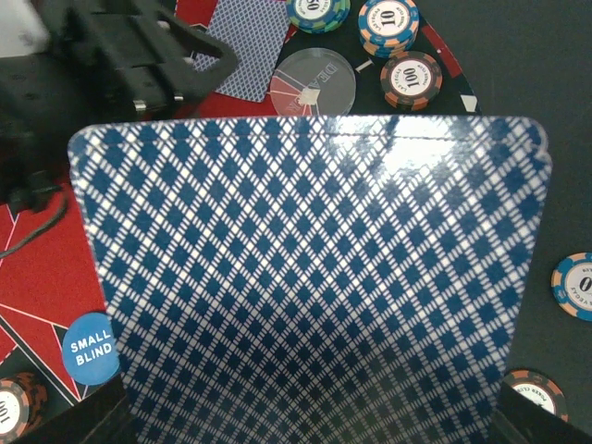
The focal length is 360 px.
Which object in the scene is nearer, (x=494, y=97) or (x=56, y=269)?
(x=494, y=97)

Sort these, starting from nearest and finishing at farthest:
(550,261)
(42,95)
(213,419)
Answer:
1. (213,419)
2. (42,95)
3. (550,261)

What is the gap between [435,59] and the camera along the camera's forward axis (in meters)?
0.247

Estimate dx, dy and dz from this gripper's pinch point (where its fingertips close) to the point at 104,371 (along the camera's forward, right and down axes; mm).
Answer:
(149, -131, 68)

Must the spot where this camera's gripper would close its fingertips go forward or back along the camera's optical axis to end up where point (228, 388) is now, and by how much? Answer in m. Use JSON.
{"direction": "back", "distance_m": 0.037}

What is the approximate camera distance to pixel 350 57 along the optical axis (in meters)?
0.259

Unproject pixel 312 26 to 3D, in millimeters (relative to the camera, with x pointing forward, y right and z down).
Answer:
(258, 14, -141)

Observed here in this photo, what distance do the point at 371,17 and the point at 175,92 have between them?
16.0 centimetres

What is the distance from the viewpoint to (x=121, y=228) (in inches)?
2.12

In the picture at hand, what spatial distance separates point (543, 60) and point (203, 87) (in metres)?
0.225

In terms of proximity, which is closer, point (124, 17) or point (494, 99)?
point (124, 17)

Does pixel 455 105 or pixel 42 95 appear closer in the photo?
pixel 42 95

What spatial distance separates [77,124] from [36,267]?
174mm

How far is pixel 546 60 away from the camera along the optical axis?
9.41 inches

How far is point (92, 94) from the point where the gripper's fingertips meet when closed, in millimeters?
141

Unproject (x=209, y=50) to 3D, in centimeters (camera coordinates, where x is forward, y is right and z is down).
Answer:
(21.0, -4.8, -10.1)

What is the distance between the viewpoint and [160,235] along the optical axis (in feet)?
0.174

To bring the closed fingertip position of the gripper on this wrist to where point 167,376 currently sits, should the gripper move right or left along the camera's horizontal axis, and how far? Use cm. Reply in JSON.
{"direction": "left", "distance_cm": 2.2}

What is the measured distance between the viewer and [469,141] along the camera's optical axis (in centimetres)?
4.5

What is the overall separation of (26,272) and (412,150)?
31.6 cm

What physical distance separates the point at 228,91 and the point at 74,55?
0.126 m

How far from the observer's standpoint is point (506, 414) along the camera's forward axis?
0.056 metres

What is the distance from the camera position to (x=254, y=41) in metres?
0.270

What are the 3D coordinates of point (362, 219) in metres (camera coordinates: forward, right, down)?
(0.050, 0.010, 0.000)

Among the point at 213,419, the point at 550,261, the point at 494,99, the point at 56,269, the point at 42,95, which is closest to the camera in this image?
the point at 213,419

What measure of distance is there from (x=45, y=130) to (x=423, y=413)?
0.161 metres

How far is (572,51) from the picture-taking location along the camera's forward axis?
23.7 cm
